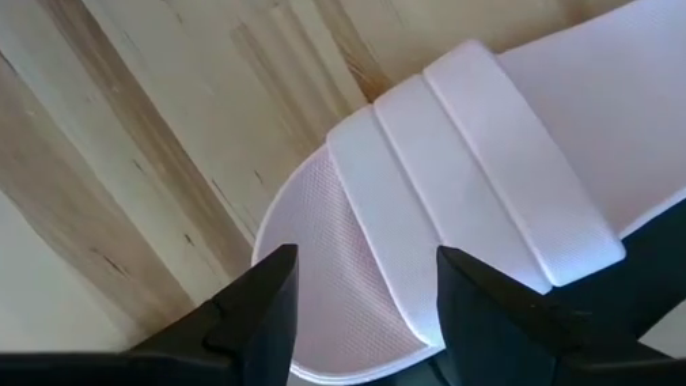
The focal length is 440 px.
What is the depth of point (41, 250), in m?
0.223
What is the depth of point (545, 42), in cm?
18.3
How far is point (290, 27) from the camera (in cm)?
20.2
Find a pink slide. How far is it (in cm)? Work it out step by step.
Location: (493, 176)
Edge pixels: (465, 43), (583, 276)
Apparent size = sqrt((583 - 465)**2 + (276 - 43)**2) = 261 px
True size ~ 8.8 cm
Distance = focal length * true size / apparent size = 440 * 8.8 / 261 = 14.8 cm
